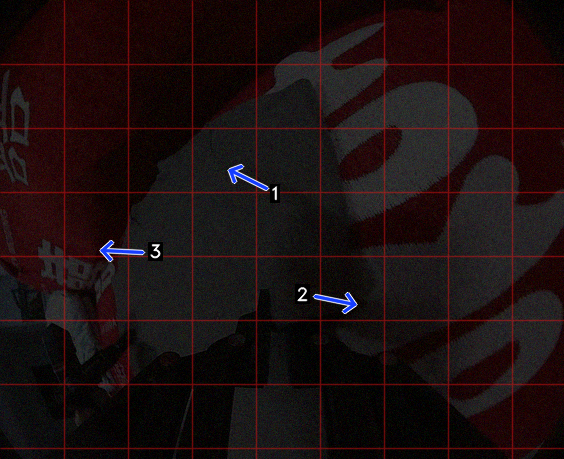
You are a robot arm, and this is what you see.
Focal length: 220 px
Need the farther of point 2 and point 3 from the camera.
point 3
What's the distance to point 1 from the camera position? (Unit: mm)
177
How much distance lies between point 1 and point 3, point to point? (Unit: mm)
480
